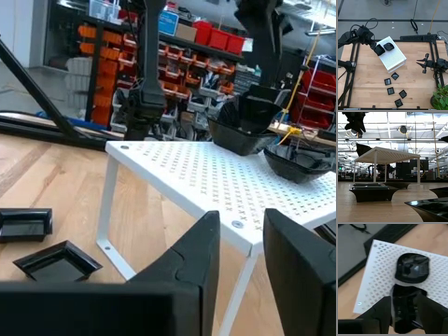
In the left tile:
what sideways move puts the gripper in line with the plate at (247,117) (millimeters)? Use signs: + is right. +48
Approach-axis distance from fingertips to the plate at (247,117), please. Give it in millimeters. 373
